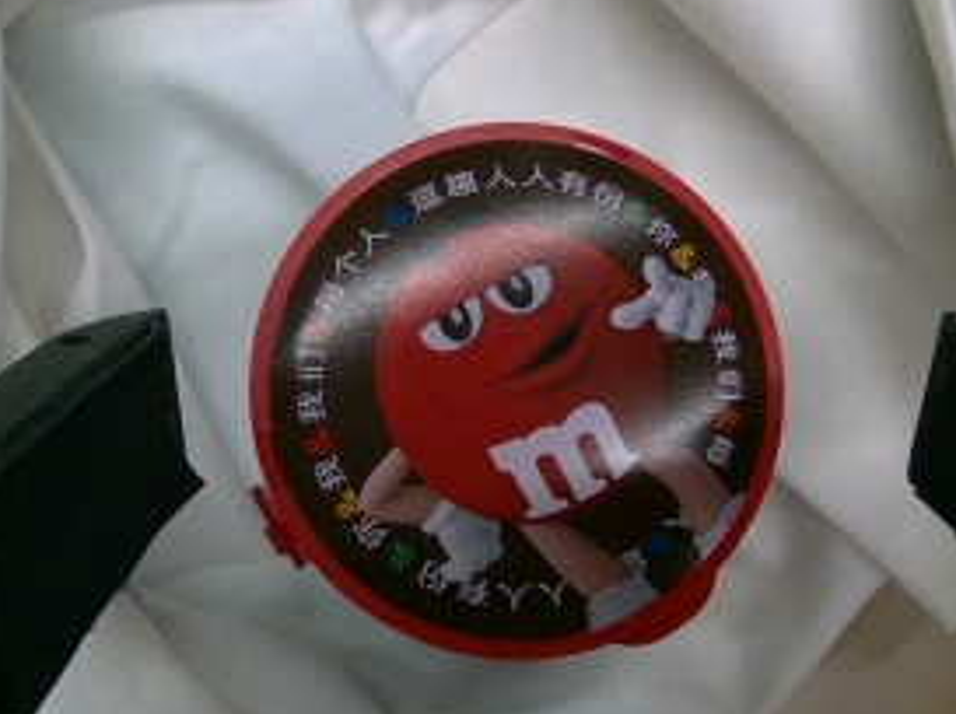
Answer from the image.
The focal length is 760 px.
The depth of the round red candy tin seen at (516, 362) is 0.088 m.
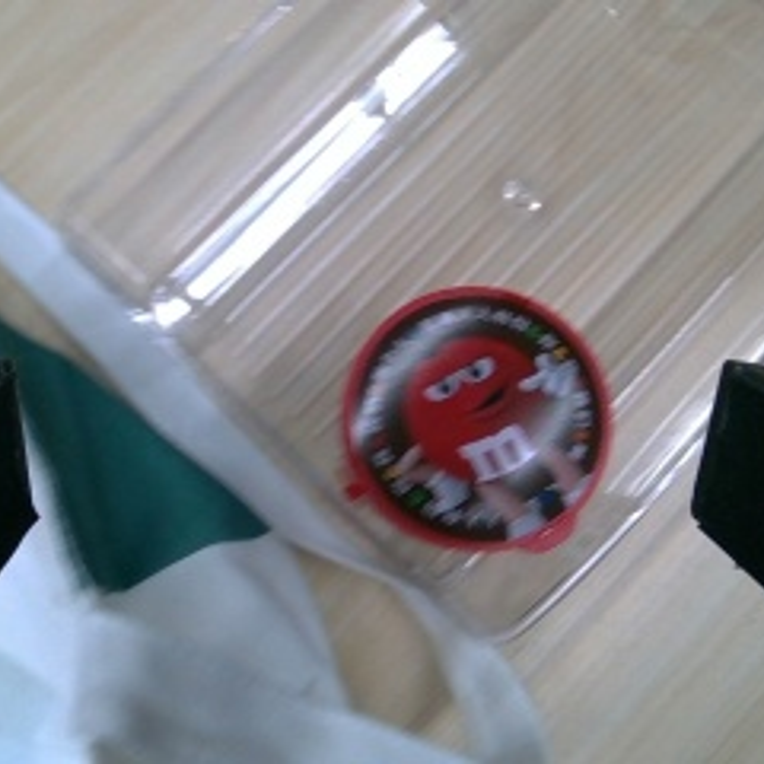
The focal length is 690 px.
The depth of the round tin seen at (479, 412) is 0.164 m.
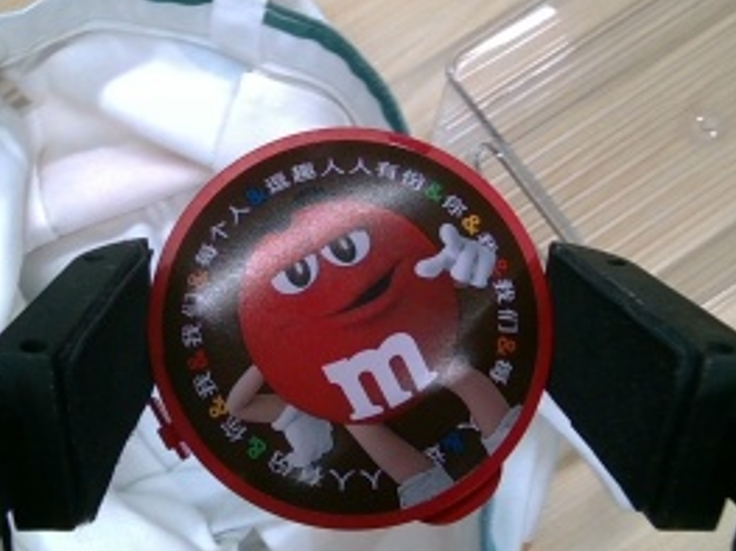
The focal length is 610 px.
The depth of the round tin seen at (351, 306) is 0.096 m.
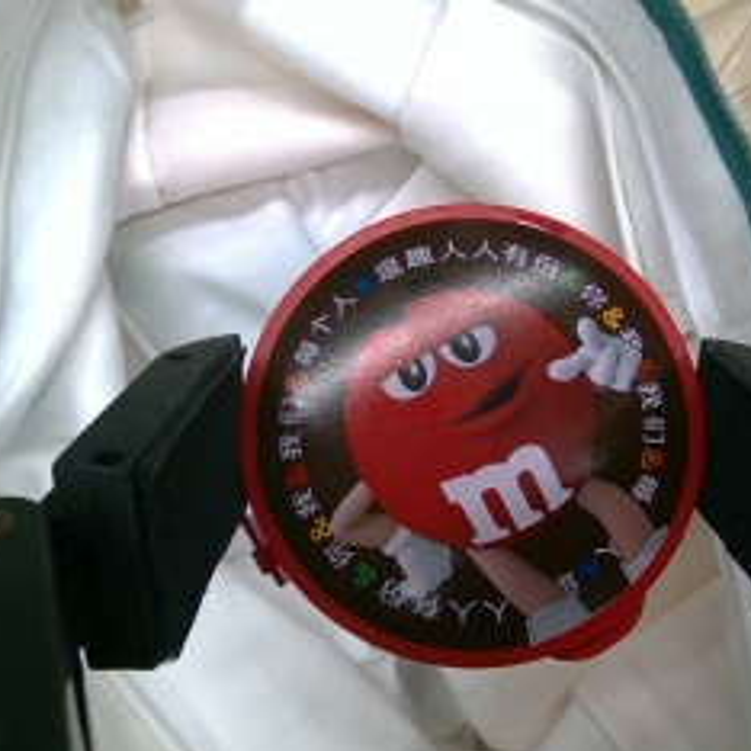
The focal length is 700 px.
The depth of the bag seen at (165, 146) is 0.237 m.
